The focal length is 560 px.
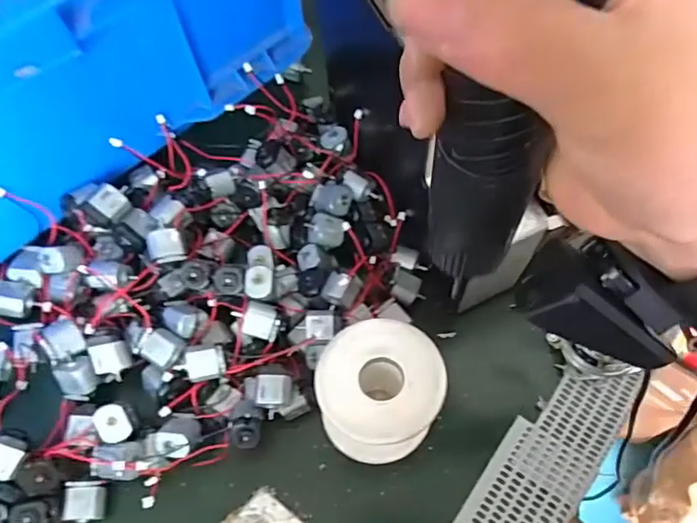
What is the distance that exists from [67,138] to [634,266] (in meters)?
0.291

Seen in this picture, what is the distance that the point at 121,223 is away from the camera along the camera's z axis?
1.129ft

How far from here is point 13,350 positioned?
33.5 centimetres

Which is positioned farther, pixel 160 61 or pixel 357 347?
pixel 160 61

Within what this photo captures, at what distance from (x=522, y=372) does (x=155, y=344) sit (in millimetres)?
215

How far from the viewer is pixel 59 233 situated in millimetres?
357

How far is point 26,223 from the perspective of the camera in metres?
0.350

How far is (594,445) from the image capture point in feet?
1.022

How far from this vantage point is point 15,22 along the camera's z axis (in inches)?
10.50

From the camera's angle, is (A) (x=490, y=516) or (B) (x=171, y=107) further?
(B) (x=171, y=107)

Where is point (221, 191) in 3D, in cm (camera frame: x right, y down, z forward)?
(-7.7, -4.1, 36.8)

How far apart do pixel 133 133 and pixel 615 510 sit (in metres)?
0.991

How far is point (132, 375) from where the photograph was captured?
0.333 m

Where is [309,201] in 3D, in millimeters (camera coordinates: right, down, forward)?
(-23, -36, 367)

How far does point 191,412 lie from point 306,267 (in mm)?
107

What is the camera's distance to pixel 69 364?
1.048 feet

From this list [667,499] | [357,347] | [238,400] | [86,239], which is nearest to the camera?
[357,347]

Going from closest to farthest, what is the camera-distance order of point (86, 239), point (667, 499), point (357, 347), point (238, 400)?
point (357, 347)
point (238, 400)
point (86, 239)
point (667, 499)

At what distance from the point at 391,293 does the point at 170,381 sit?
137 mm

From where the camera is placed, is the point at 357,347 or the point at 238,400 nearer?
the point at 357,347

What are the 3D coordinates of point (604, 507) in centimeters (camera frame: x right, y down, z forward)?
(47.2, 45.4, 94.4)

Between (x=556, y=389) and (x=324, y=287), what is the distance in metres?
0.157

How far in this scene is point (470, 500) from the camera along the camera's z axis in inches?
11.91
